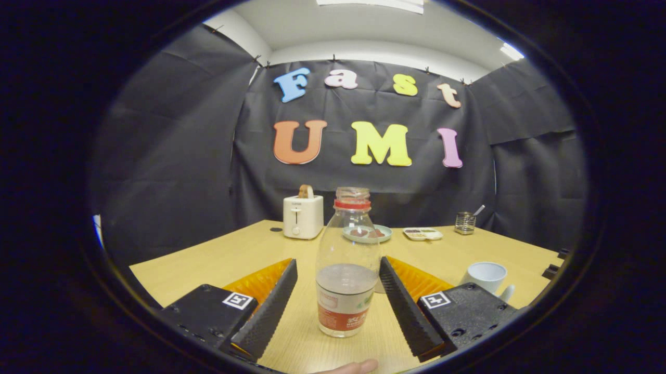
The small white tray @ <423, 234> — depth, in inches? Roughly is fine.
About 23 inches from the camera.
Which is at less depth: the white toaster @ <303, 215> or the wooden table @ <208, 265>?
The wooden table is nearer the lens.
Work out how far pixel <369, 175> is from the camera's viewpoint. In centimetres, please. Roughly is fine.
Pixel <369, 175> sits about 87 centimetres away.
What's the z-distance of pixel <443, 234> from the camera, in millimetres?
589 millimetres.
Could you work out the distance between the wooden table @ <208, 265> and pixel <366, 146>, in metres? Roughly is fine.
Around 0.91 metres.
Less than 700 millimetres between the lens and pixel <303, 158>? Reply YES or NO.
NO
